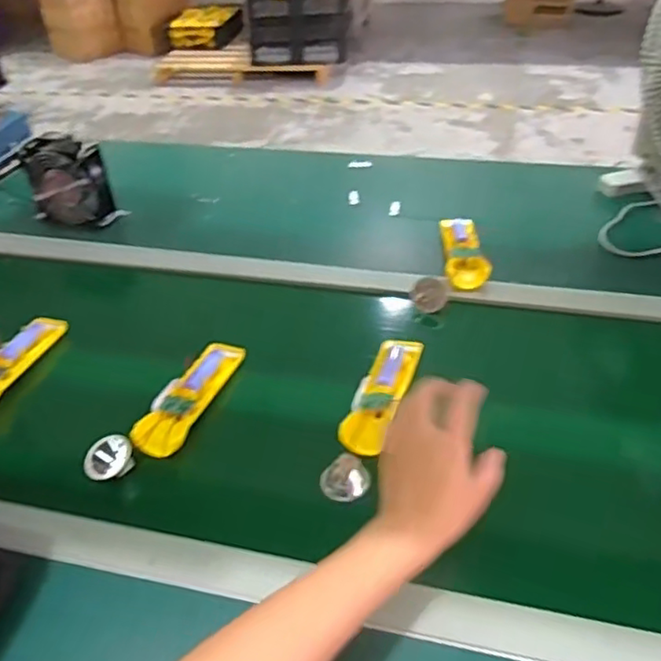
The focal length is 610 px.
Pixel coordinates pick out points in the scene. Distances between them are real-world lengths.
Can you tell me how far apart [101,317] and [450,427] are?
0.490m

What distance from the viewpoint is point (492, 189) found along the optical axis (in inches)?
41.37

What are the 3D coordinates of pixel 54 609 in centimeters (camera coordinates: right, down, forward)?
(-22.5, 22.7, 47.6)

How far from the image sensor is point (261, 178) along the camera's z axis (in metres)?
1.025

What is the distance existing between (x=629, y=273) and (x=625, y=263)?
17mm

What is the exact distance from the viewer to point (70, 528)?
51.1 centimetres

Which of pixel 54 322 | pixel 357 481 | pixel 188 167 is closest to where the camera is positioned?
pixel 357 481

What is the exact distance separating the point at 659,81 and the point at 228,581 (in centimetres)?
84.2

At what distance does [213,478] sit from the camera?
659 mm

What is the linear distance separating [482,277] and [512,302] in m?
0.049

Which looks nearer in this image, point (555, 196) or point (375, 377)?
point (375, 377)

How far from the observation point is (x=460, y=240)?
2.774 feet

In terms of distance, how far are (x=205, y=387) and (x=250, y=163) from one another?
512 mm

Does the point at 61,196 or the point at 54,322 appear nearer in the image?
the point at 54,322

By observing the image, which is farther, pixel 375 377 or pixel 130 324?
pixel 130 324

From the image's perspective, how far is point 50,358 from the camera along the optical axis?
0.730m

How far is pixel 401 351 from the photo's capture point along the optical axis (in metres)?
0.688

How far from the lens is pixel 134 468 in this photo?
1.932ft

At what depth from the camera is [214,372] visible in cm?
66.2

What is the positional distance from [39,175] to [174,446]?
550 millimetres

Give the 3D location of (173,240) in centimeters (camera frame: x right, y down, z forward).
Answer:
(-25.7, -14.4, 100.1)

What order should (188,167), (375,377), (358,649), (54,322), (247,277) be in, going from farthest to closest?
(188,167) → (247,277) → (54,322) → (375,377) → (358,649)

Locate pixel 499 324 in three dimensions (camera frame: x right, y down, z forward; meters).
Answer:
(0.287, -0.006, 1.065)
